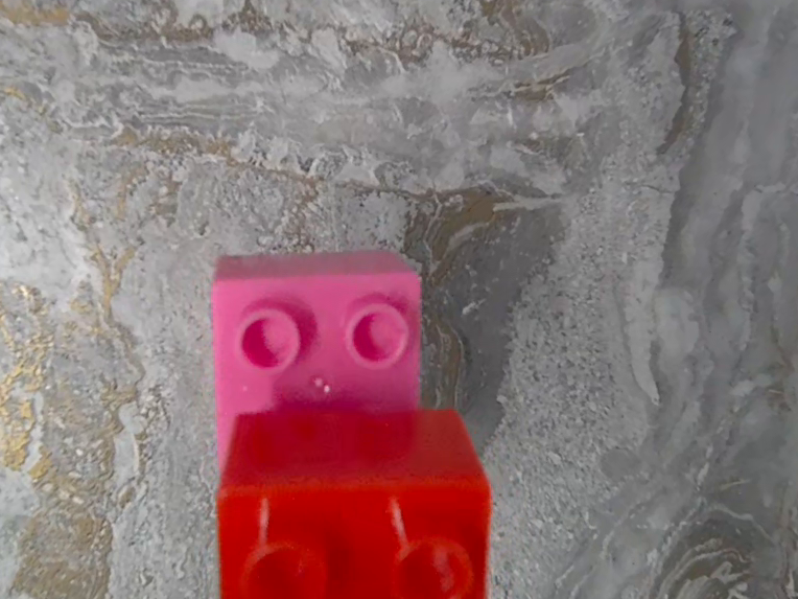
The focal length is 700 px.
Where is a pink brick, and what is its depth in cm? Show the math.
Location: (310, 316)
Edges: (214, 359), (419, 352)
Size in pixels = √((419 − 214)² + (359 − 352)²) = 205 px
Real size ≈ 2.7 cm
Distance from the camera = focal length × real size ÷ size in pixels = 700 × 2.7 ÷ 205 = 9.2 cm
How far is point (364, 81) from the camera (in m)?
0.197
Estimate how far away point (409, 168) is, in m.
0.205
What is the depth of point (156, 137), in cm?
18.8
